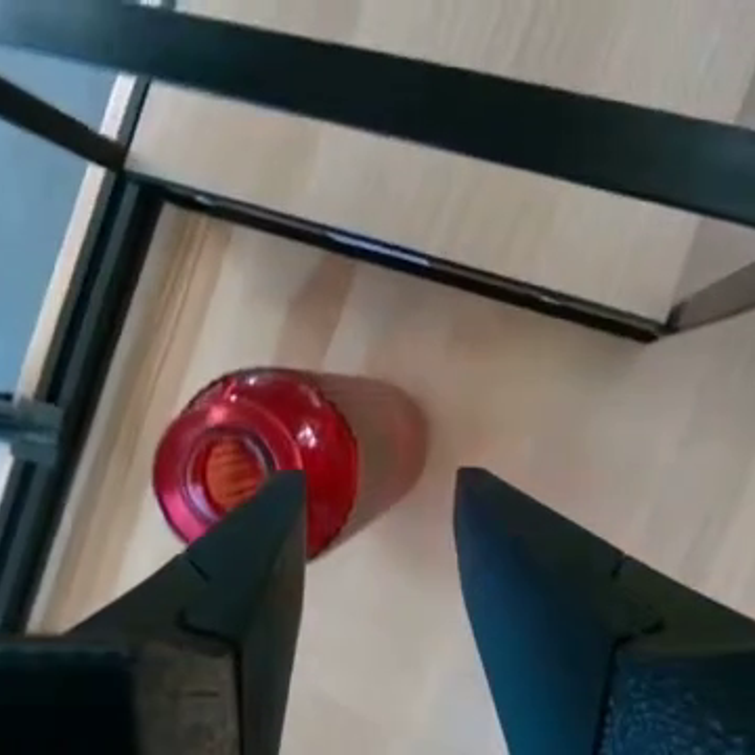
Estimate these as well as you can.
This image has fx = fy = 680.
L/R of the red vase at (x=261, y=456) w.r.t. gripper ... Left
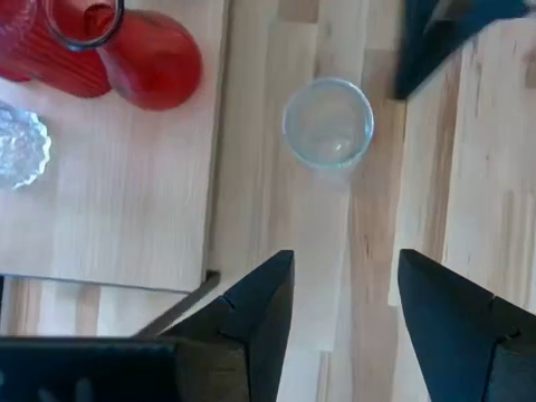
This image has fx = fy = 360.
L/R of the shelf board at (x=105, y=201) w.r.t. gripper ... Left
